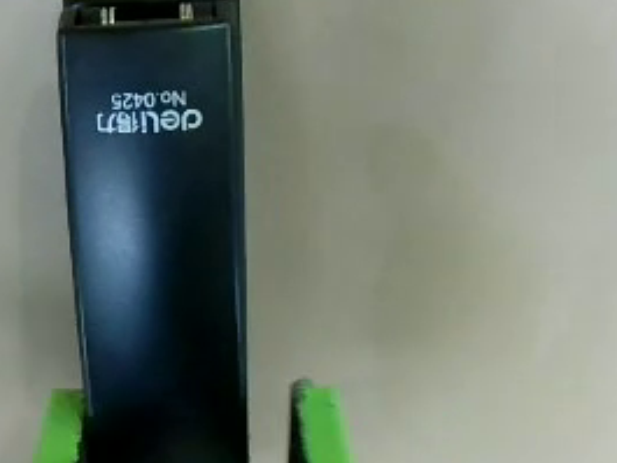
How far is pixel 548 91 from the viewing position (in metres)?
0.173

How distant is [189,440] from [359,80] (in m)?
0.077

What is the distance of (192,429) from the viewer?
135 mm

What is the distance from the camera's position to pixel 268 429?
20.4cm

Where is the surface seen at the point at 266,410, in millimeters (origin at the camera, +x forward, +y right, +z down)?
(202, -9, 43)

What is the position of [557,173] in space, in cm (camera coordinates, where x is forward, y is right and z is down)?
(18.2, 5.6, -1.2)

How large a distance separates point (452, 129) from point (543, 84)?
0.86 inches

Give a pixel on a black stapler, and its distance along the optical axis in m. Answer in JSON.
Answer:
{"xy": [159, 296], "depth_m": 0.132}

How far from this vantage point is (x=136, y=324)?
133 millimetres

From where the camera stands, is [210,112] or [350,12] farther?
[350,12]

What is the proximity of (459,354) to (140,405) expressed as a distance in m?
0.093

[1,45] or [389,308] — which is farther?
[389,308]

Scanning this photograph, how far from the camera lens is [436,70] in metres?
0.167

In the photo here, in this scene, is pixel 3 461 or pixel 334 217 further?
pixel 3 461

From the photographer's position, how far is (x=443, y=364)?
202 millimetres

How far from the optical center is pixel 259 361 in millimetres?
194

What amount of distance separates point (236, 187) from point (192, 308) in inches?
0.82

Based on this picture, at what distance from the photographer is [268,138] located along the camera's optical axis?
0.553 ft
